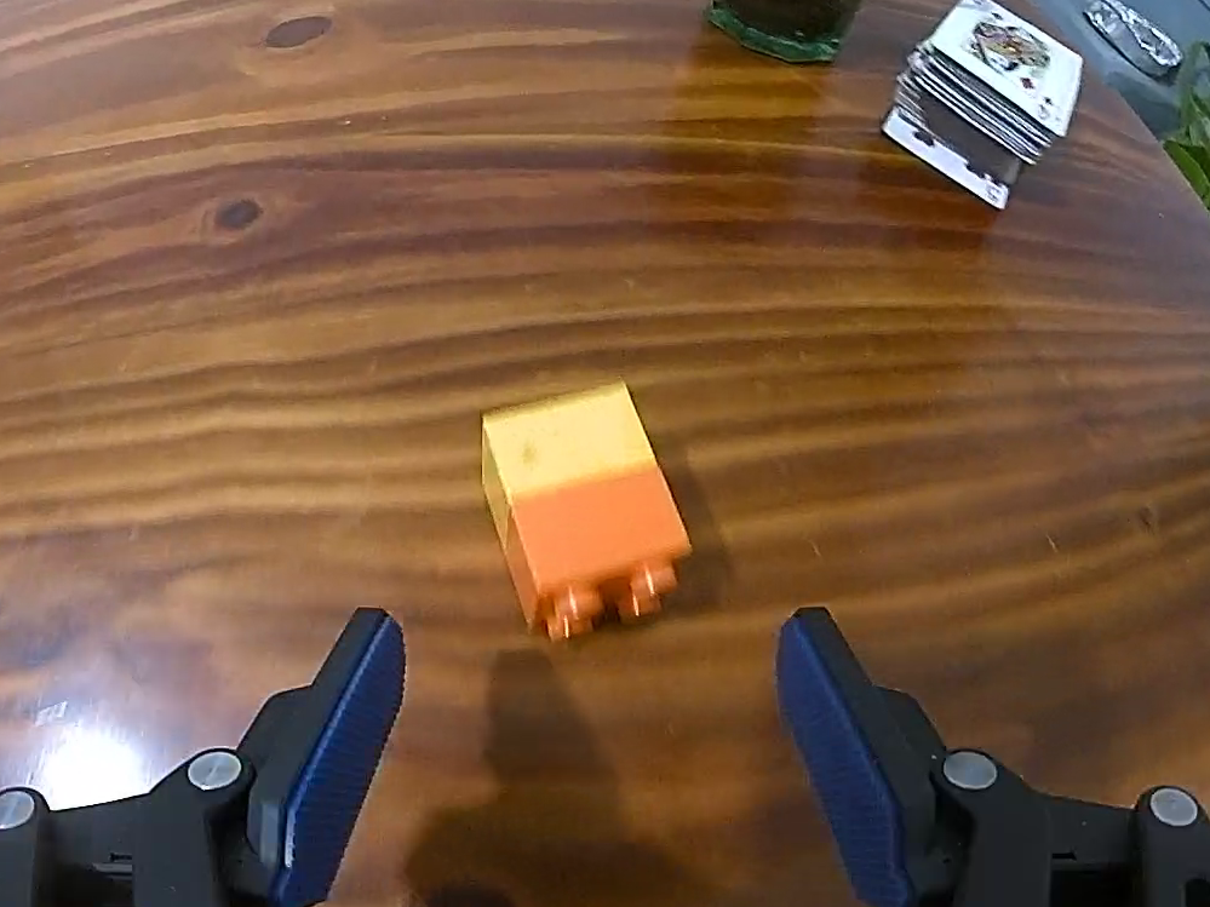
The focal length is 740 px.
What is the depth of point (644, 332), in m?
0.204
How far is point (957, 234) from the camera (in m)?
0.246
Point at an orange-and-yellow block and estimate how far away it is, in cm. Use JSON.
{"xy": [573, 482], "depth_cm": 14.5}
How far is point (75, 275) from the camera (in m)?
0.192
